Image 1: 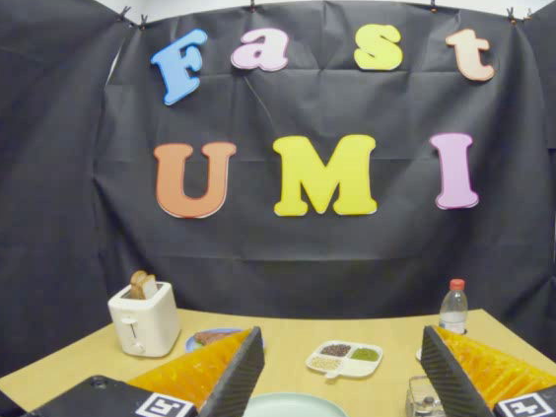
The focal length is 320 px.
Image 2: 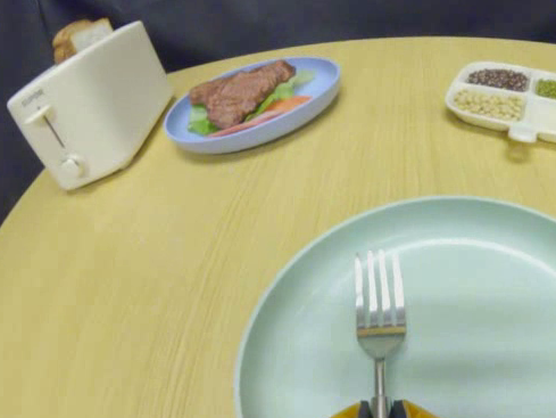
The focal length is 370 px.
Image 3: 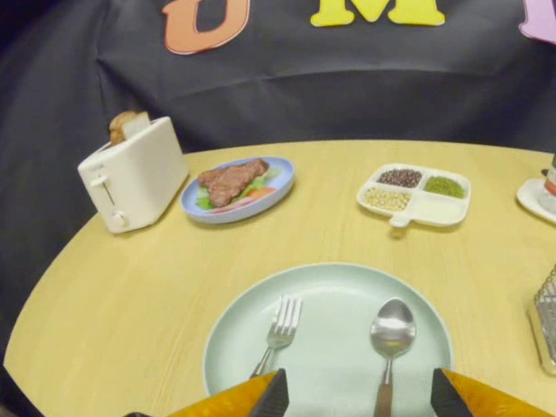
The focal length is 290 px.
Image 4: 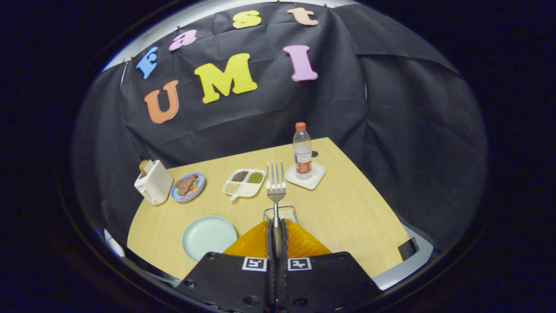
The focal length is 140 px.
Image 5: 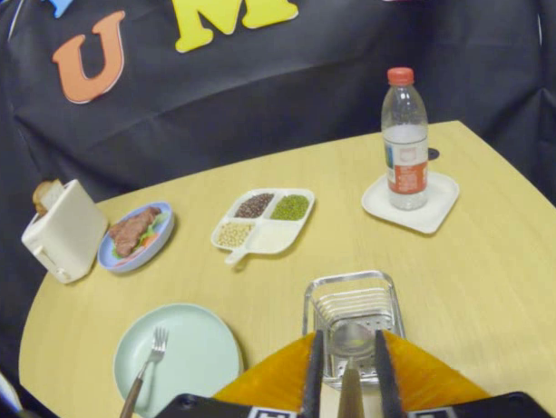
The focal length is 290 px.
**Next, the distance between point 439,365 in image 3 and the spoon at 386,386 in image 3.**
Approx. 4.5 cm.

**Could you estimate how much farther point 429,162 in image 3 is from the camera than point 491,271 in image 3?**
Approx. 26.4 cm.

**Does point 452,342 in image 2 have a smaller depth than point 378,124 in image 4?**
Yes.

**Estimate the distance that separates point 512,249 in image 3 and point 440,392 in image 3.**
Approx. 26.7 cm.

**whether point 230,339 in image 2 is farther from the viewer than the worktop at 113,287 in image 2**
No.

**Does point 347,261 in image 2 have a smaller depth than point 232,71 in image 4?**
Yes.

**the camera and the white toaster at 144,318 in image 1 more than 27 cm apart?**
Yes.

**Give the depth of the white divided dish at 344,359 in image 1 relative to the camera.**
Approx. 63.3 cm.

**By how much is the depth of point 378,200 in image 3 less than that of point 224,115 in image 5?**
41.0 cm.

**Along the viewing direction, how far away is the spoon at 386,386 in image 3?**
Approx. 16.5 cm.

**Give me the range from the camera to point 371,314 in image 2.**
Approx. 17.0 cm.

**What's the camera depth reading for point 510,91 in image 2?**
Approx. 28.9 cm.

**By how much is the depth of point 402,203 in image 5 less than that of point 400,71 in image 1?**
65.2 cm.

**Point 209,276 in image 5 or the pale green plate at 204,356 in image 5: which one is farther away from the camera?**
Point 209,276 in image 5.

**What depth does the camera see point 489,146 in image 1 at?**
Approx. 95.3 cm.

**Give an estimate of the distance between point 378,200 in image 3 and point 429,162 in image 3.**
Approx. 21.1 cm.

